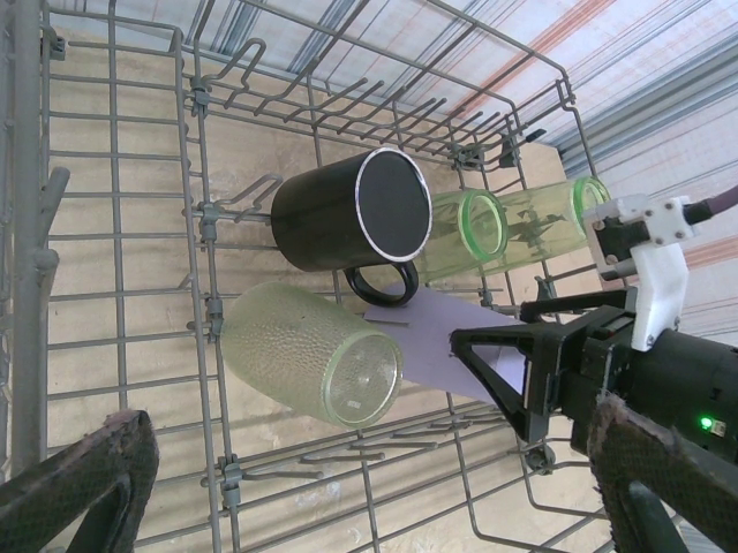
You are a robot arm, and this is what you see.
Determine the physical width of the cup at (293, 345). (in metres)

0.065 m

Figure out whether the glossy black mug or the dish rack is nearer the camera.

The glossy black mug

Which one is less deep in the scene, the cup at (293, 345) or the green tumbler at (467, 236)?

The cup

